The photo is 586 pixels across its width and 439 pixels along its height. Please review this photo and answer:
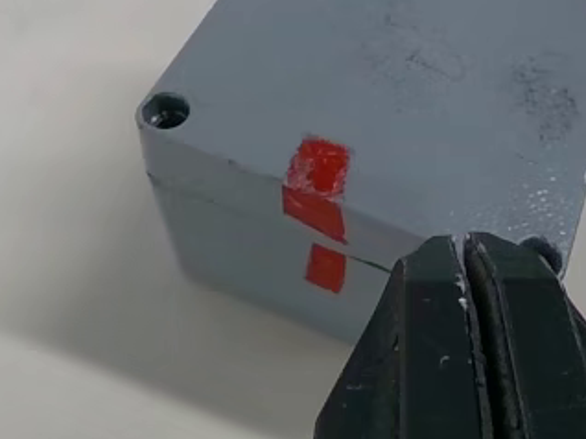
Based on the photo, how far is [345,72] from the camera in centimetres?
12.9

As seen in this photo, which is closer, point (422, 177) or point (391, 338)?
point (391, 338)

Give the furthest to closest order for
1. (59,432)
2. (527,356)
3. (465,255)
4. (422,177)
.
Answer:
(59,432)
(422,177)
(465,255)
(527,356)

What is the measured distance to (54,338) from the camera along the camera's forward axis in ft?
0.520

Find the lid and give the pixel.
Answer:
(391,65)

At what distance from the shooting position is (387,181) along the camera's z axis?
0.386ft

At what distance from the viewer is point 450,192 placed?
11.7 centimetres

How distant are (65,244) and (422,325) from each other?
0.387 feet

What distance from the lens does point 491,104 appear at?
12.7 cm

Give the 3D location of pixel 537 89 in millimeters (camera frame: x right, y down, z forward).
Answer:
(45, -24, 129)

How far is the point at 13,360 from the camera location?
0.156 metres

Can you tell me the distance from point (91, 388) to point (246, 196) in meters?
0.057

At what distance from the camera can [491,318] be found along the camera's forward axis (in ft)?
0.239

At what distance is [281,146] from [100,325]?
65 mm

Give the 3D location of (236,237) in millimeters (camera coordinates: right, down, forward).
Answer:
(-10, 3, 140)

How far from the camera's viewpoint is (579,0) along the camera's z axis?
14.2 centimetres

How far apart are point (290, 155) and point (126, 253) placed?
64 mm

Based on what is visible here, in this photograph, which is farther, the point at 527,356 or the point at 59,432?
the point at 59,432
